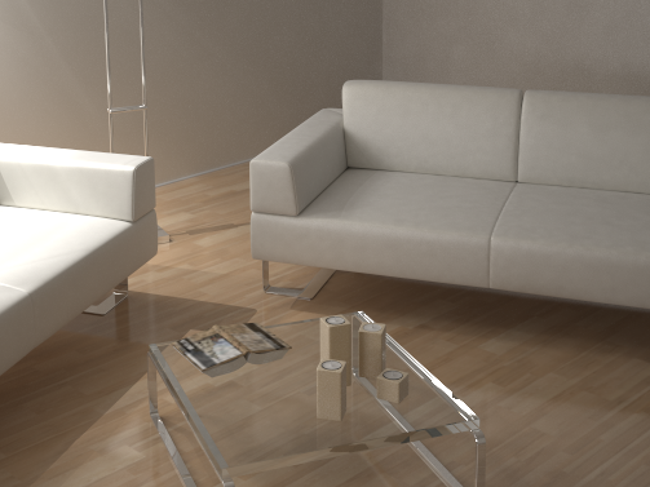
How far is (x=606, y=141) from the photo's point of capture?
4368 millimetres

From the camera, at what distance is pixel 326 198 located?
4.32m

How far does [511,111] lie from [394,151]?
0.49 m

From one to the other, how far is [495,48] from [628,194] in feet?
6.99

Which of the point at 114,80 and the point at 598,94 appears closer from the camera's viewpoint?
the point at 598,94

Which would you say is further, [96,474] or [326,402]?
[96,474]

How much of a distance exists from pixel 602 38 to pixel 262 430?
11.8 feet

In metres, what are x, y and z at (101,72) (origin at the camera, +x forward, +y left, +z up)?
(5.33, 1.07, 0.81)

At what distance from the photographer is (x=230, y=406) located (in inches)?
122

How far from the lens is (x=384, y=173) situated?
4614 millimetres

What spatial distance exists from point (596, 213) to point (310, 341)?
1.26 m

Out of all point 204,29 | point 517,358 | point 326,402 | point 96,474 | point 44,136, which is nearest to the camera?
point 326,402

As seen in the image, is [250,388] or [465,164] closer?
[250,388]

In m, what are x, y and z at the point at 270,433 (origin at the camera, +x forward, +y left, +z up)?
(2.98, 0.14, -0.47)

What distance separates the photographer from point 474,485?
10.2ft

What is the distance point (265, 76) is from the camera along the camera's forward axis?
6159 mm

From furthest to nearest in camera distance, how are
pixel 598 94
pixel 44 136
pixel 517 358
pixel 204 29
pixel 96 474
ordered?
pixel 204 29 > pixel 44 136 > pixel 598 94 > pixel 517 358 > pixel 96 474

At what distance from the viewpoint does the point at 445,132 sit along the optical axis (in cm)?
454

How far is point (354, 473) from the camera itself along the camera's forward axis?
3.29 metres

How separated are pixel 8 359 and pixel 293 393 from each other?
2.89ft

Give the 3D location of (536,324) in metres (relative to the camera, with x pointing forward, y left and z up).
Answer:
(4.23, -0.75, -0.28)

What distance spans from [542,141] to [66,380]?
1998 mm

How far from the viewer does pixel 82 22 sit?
5172 millimetres
